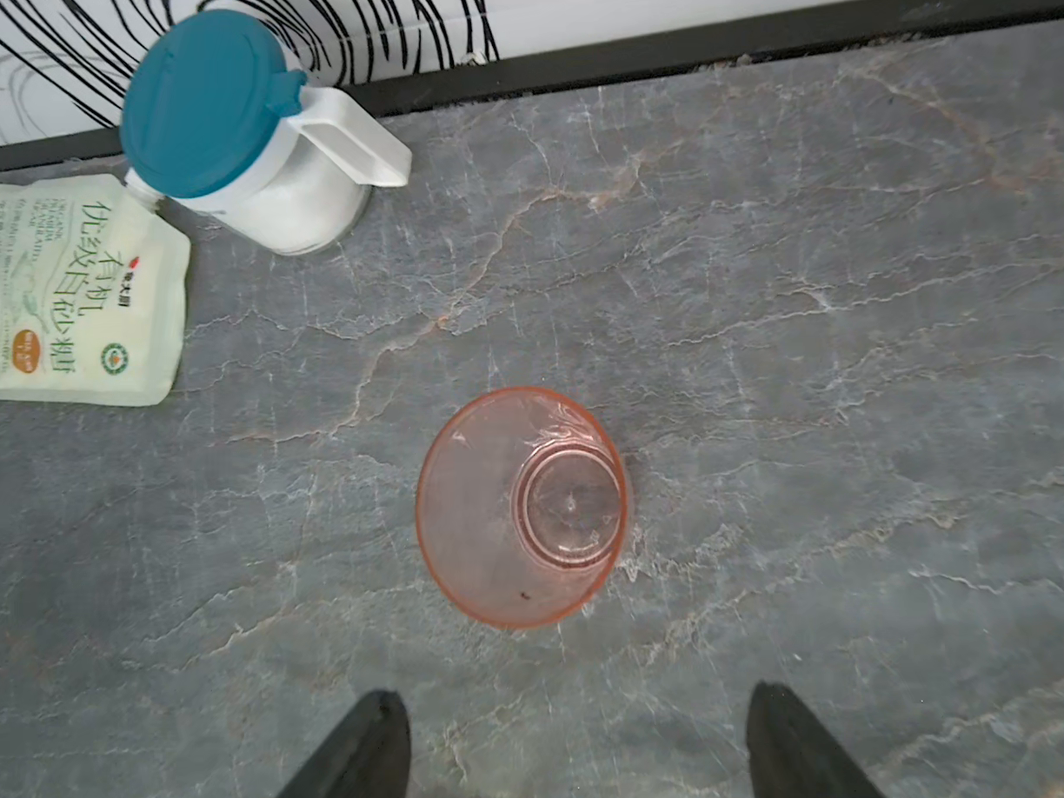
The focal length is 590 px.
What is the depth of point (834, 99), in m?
0.270
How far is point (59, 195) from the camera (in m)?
0.369
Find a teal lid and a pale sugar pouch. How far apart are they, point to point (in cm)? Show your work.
Teal lid: pixel (214, 88), depth ≈ 25.7 cm
Pale sugar pouch: pixel (51, 275), depth ≈ 35.7 cm
Gap across the image ≈ 17.2 cm
Depth gap = 35.7 - 25.7 = 10.0 cm
Total distance = √(gap across the image² + depth gap²) = √(17.2² + 10.0²) = 19.9 cm
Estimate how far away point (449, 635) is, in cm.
27.1
